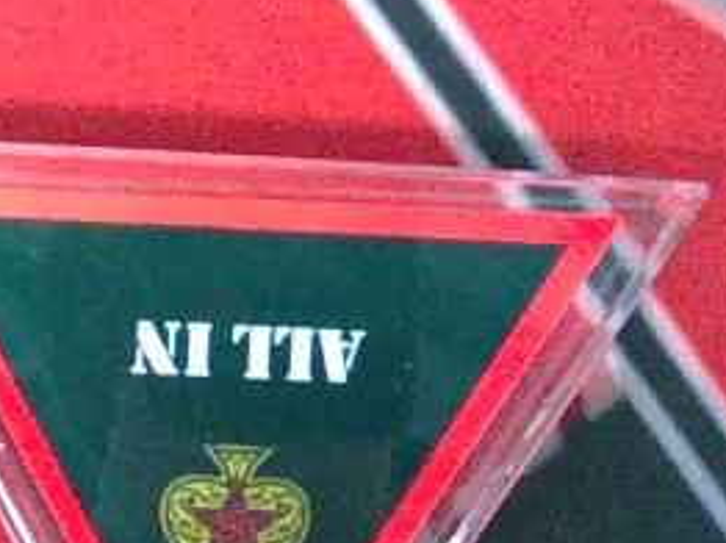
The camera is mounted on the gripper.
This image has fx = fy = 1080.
Does the gap between the lens and the point at (638,223) exceed 200 millimetres? (Y/N) Answer: N
From the camera, how far is the point at (483,90)? A rough figure will do. Don't use digits. Answer: ninety-six millimetres
how far apart the point at (483,90) and the point at (369,20)
A rough figure will do. Don't use digits. Answer: eleven millimetres
What's the camera depth reading for the point at (344,231)? A rough figure will do. Don't use digits. Answer: eighty-seven millimetres
Find out if the point at (417,350) is farther than 38 millimetres from the camera
(Y/N) Answer: Y
Calculate the distance from the point at (383,37) to the point at (344,231). A rough figure will do. Don't use digits. Answer: nineteen millimetres
From the camera, how far is the point at (480,170)? A rough figure will do. Don't use digits. Answer: ninety-six millimetres
How far off is the point at (369,20) from whoever took this picture? A rough figure will do. Don't use digits. Answer: ninety-five millimetres
